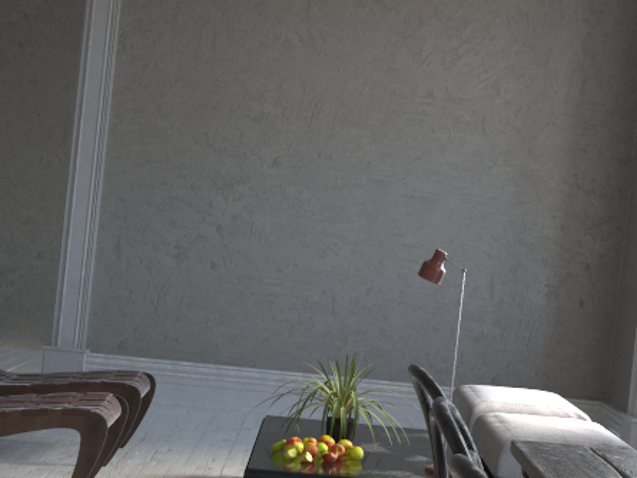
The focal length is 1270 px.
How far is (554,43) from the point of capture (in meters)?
7.62

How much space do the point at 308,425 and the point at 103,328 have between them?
7.92 ft

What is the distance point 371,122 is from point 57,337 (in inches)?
88.0

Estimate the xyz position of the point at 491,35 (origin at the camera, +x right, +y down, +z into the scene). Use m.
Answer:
(1.05, -1.24, 7.62)

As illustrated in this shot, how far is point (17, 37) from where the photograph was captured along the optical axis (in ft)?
32.8

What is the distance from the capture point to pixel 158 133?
7.64 m

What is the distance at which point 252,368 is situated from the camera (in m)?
7.62

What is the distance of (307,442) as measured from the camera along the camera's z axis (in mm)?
4879

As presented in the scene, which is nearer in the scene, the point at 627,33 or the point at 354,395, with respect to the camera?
the point at 354,395

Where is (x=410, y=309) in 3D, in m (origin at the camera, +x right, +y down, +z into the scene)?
(0.55, 0.43, 7.64)

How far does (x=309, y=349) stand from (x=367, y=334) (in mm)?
355

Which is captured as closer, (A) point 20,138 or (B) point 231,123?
(B) point 231,123

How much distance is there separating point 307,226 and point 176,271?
812 mm

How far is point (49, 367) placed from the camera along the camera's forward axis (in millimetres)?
7607

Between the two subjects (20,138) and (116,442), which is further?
(20,138)

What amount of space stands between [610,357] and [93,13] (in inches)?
146

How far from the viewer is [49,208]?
1001cm

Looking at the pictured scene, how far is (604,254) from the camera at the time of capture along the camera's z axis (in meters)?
7.63

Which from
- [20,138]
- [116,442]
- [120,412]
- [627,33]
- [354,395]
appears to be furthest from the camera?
[20,138]

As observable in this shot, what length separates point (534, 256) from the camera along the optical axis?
7.63 m

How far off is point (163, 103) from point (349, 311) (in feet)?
5.41

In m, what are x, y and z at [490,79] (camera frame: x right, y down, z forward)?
(1.04, -0.97, 7.62)

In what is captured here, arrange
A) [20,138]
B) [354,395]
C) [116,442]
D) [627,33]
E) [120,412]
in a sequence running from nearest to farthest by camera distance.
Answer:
[354,395], [120,412], [116,442], [627,33], [20,138]
